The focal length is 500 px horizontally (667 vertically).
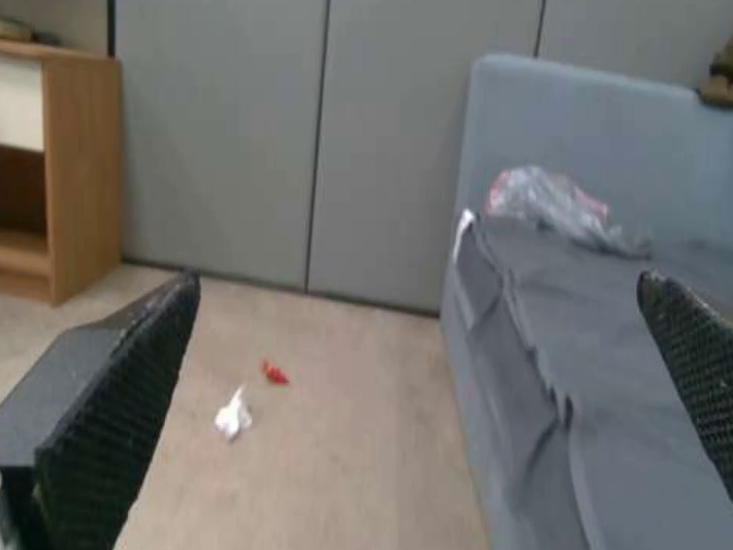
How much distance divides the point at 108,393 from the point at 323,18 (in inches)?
51.72

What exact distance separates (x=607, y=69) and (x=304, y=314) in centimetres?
92.3

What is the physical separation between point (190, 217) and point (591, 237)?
1036mm

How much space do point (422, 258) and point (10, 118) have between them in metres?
0.990

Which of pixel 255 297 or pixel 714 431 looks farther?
pixel 255 297

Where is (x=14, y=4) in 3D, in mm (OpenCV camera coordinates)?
(-881, -509, 1279)

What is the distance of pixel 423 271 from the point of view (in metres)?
1.422

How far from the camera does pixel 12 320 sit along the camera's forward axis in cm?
109.7

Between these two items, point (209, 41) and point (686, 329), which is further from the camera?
point (209, 41)

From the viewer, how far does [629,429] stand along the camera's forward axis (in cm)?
41.0

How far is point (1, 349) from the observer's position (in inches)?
39.36

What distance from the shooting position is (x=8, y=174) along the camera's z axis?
1383 millimetres

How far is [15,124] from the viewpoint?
42.22 inches

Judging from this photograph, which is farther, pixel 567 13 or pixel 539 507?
pixel 567 13

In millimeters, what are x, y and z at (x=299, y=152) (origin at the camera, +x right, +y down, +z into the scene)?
(-180, -249, 1372)

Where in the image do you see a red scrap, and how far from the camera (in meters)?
[274, 374], 1.049 meters

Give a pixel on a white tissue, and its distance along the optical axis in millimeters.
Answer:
[234, 414], 921 millimeters

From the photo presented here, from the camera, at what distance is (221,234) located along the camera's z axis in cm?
143.2

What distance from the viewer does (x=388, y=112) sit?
52.73 inches
